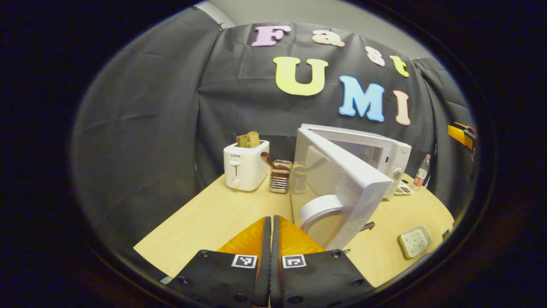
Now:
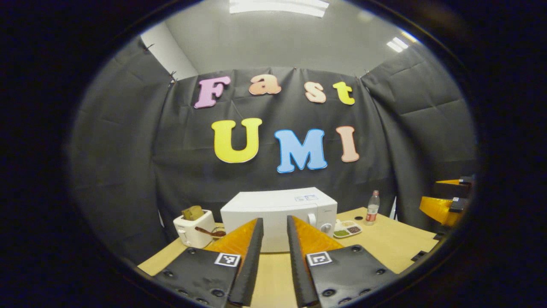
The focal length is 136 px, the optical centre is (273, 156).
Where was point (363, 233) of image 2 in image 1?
[411, 195]
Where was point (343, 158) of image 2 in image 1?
[397, 119]
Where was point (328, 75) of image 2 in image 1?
[385, 48]
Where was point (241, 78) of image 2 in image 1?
[301, 30]
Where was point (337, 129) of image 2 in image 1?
[395, 91]
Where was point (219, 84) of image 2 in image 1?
[279, 31]
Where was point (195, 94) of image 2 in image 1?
[252, 36]
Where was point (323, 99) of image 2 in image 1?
[382, 63]
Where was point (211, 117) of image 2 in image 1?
[271, 54]
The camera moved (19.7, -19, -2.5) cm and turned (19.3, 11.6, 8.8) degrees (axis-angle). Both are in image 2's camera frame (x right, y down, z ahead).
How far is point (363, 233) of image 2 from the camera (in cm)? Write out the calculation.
Match in image 1: (411, 195)
Lens distortion: too large to triangulate
Estimated depth ≈ 48.2 cm
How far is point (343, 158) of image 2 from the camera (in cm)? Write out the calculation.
Match in image 1: (397, 119)
Lens distortion: too large to triangulate
Estimated depth ≈ 95.0 cm
